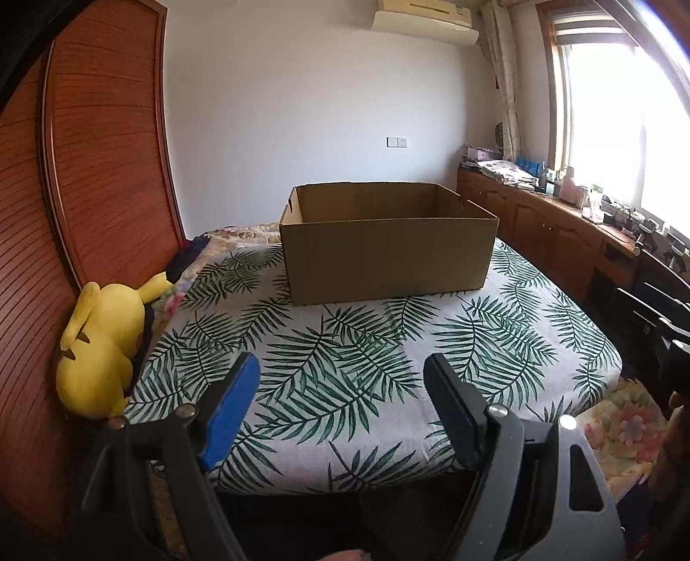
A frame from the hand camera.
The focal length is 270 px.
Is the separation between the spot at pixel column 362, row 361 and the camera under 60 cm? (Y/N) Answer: Y
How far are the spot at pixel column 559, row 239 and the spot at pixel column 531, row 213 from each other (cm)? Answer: 28.6 cm
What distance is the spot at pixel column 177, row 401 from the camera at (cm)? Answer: 22.7 cm
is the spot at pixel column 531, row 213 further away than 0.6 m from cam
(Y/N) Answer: Y
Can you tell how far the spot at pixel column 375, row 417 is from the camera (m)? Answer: 0.223 m
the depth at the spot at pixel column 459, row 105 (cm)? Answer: 174.9 cm
